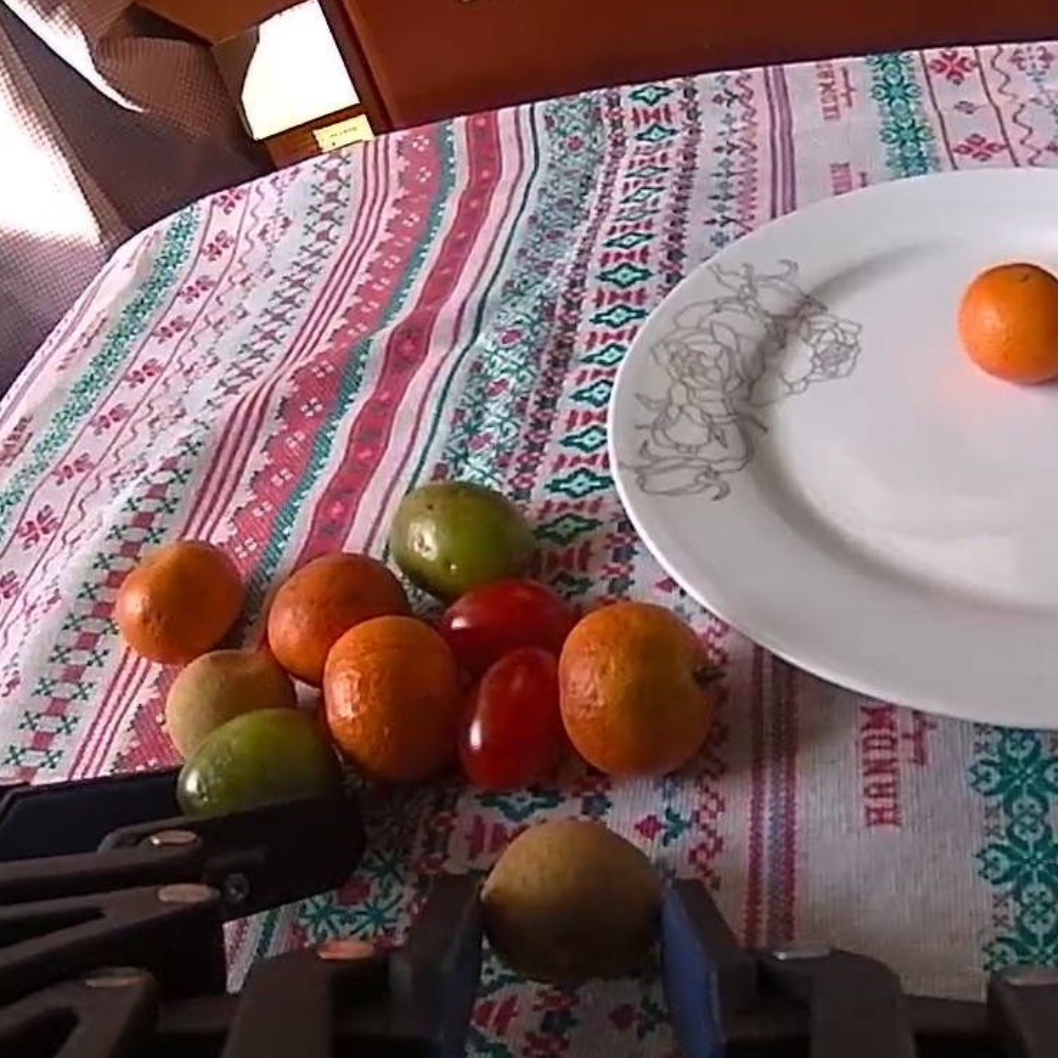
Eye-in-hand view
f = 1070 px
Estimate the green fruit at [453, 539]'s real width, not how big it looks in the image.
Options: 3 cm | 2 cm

3 cm

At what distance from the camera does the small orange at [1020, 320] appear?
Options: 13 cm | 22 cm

22 cm

